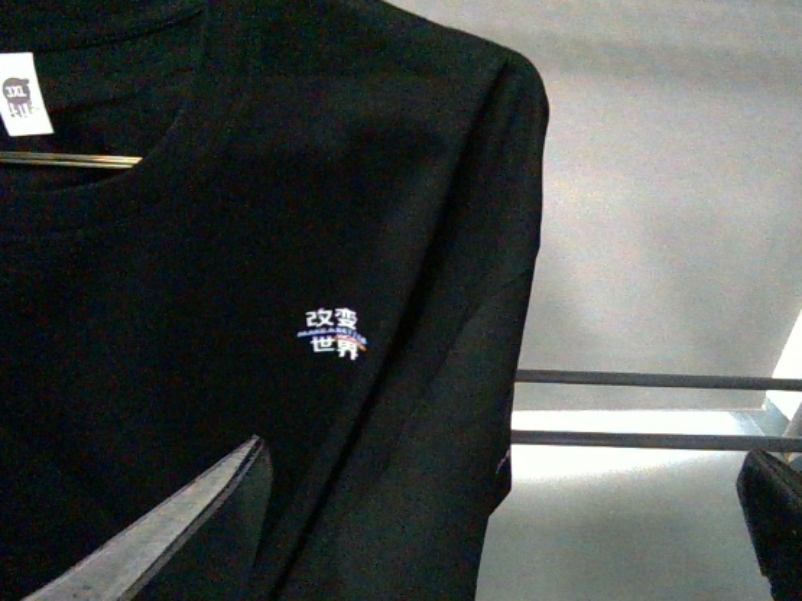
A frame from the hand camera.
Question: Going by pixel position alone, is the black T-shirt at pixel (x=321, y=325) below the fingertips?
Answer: no

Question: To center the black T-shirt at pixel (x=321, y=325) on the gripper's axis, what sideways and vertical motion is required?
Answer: 0.08 m left; 0.07 m down

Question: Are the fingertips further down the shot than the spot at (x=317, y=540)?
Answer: no

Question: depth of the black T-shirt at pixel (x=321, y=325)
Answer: 0.31 m

